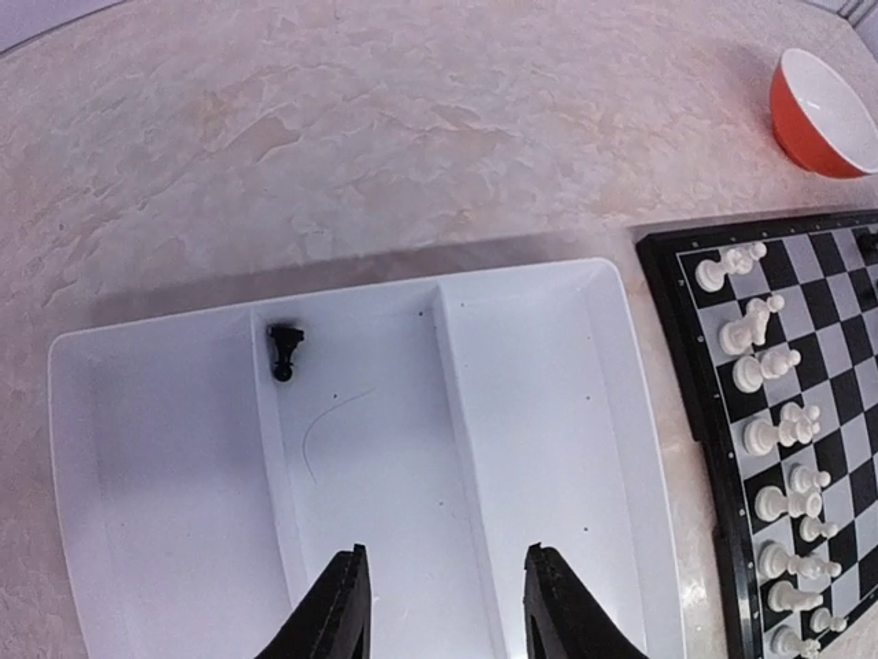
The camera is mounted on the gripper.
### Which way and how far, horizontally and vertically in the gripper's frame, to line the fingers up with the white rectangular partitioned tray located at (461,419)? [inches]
0.3 inches right, 1.7 inches down.

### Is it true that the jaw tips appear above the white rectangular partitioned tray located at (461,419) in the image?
No.

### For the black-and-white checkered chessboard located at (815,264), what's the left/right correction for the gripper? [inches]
9.9 inches right.

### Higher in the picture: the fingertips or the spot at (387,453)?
The spot at (387,453).

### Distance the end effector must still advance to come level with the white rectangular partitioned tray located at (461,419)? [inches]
4.4 inches.

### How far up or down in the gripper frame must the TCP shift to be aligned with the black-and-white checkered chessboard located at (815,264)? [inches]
0.6 inches up.

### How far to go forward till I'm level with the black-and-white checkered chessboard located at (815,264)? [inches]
7.3 inches.

